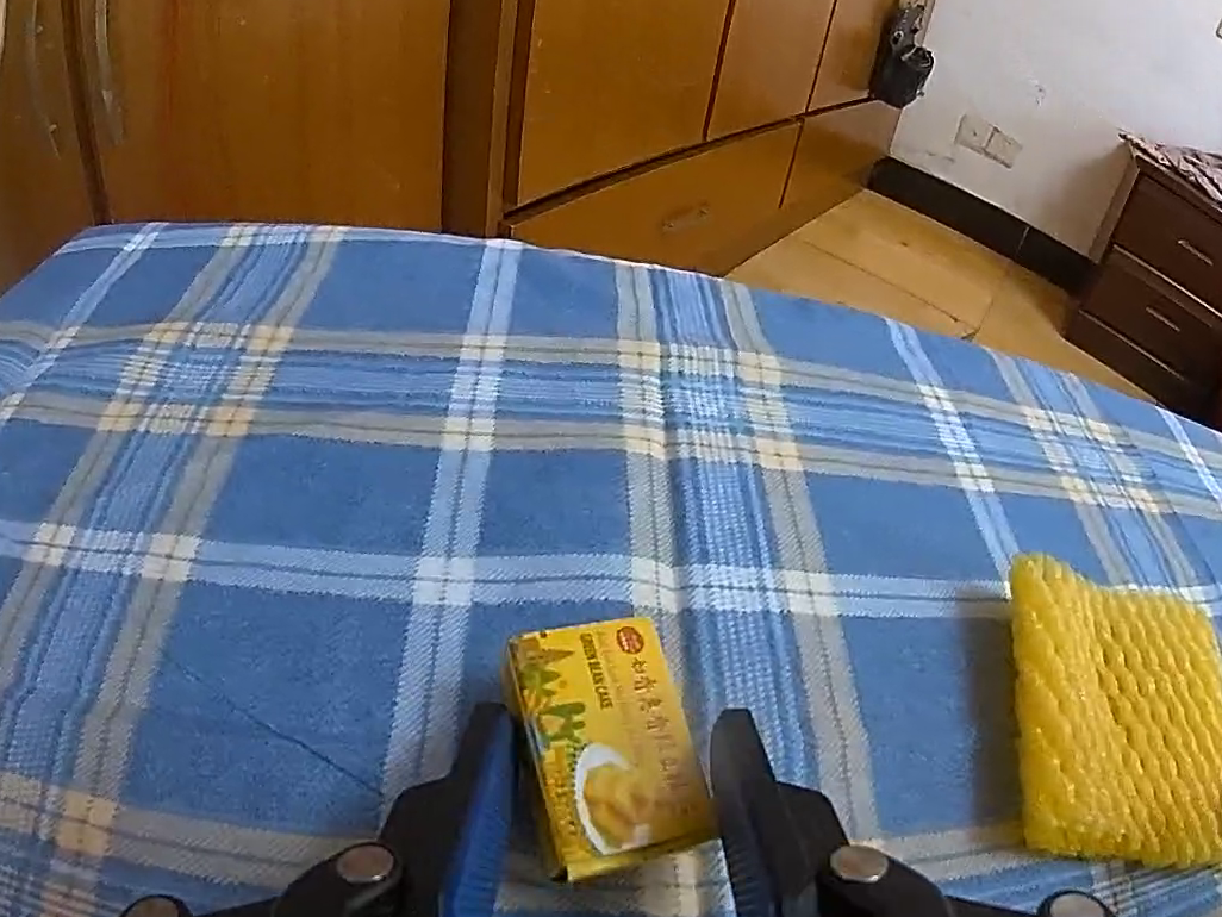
How much is the width of the small yellow cardboard cake box?
2.6 cm
Farther one, the blue plaid cloth or the dark nightstand?
the dark nightstand
Give me the direct distance from the dark nightstand at x=1177, y=264 to the blue plaid cloth at x=185, y=571.
184.1 cm
